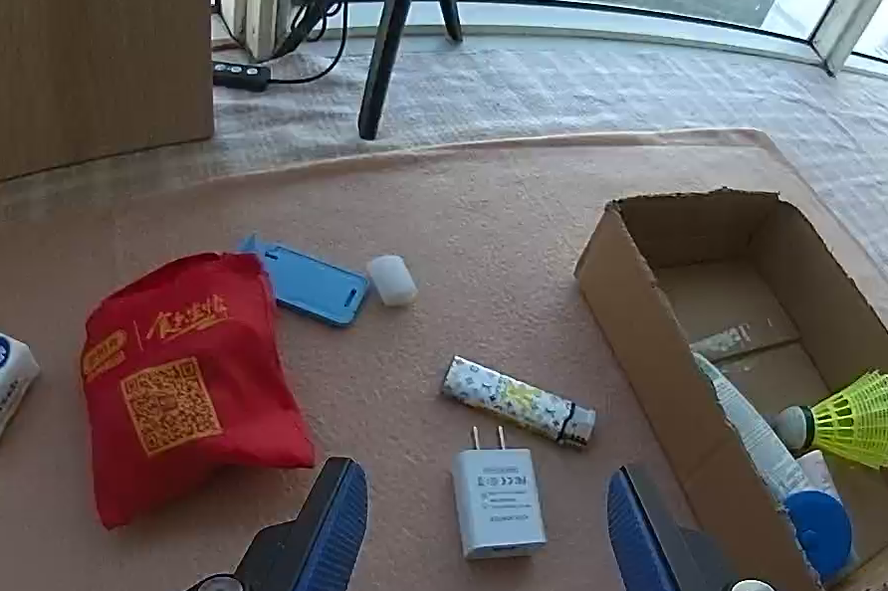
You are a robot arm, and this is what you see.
the blue lid at [823, 529] distance from lens - 25.6cm
the white charger plug at [497, 493] / the cardboard box at [713, 238] distance - 25.4cm
width across the white charger plug at [497, 493] - 3.7cm
